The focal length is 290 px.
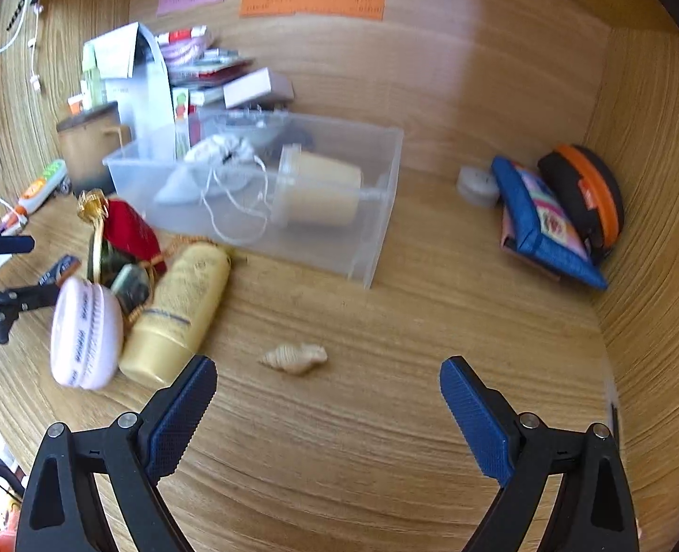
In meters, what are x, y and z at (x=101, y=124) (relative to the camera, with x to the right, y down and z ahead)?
(-0.267, -0.176, 0.211)

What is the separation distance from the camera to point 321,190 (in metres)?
0.168

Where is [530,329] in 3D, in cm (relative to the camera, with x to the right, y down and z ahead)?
(16.1, 4.4, 20.2)

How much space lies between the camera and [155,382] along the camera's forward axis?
0.122 meters

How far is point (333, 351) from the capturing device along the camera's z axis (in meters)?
0.171

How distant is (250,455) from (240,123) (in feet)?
1.119

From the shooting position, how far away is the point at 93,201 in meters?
0.141

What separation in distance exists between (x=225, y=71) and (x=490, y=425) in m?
0.431

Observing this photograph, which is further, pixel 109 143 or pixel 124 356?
pixel 109 143

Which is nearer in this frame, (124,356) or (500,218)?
(124,356)

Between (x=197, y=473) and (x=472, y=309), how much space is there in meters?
0.216

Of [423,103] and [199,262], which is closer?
[199,262]

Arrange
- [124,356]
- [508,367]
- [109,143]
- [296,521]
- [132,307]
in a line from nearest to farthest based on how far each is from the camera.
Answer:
[296,521]
[124,356]
[132,307]
[508,367]
[109,143]

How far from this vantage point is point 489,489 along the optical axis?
0.112 metres

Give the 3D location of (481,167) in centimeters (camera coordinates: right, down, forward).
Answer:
(20.6, -15.6, 36.3)

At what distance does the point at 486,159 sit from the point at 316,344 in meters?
0.355

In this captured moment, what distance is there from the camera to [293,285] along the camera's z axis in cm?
20.7

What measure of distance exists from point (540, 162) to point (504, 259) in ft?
0.544

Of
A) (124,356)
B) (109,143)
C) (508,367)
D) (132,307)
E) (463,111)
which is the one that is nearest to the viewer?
(124,356)

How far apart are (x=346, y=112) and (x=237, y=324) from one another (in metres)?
0.332

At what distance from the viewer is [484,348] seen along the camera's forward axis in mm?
185

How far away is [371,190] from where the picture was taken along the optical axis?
0.532 ft

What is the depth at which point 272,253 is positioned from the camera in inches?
8.69
